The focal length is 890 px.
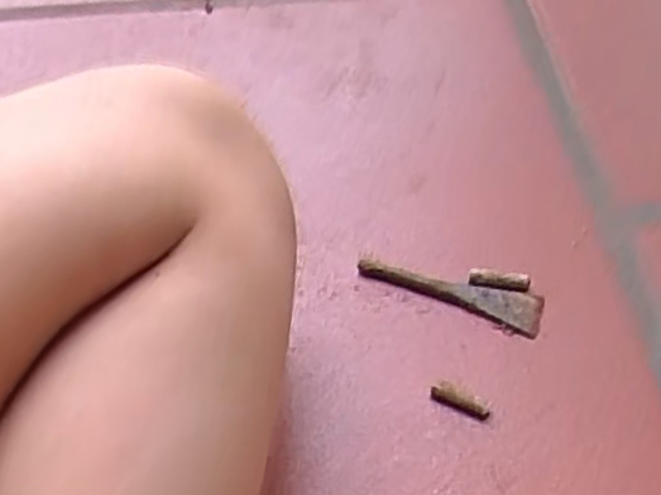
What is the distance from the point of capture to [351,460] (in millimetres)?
427

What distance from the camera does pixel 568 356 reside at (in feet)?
1.551

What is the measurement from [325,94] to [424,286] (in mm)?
187

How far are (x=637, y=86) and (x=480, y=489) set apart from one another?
474 millimetres

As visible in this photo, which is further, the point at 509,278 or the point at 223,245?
the point at 509,278

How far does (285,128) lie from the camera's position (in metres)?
0.594

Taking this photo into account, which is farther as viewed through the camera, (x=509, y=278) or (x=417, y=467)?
(x=509, y=278)

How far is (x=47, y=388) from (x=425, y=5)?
50.9 centimetres

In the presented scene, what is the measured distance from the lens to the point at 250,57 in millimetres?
658

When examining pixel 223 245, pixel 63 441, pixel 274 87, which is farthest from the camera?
pixel 274 87

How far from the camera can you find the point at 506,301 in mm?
494

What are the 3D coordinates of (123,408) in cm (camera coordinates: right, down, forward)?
(-7.1, 5.5, 30.4)

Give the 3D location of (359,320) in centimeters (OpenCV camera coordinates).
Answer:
(1.6, 4.0, 48.6)

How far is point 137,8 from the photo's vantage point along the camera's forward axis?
2.230ft

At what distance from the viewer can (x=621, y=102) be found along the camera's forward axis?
77.5 centimetres

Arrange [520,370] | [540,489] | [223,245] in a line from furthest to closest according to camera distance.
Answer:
[520,370] > [540,489] > [223,245]

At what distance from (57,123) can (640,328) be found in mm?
326

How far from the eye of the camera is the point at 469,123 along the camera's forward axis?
600 mm

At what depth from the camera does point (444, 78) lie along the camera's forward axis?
64.6 centimetres

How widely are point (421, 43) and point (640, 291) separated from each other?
26.2 centimetres

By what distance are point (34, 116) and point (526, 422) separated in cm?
27.3

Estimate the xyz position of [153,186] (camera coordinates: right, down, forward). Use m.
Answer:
(-0.065, -0.023, 0.328)

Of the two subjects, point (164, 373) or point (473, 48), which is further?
point (473, 48)
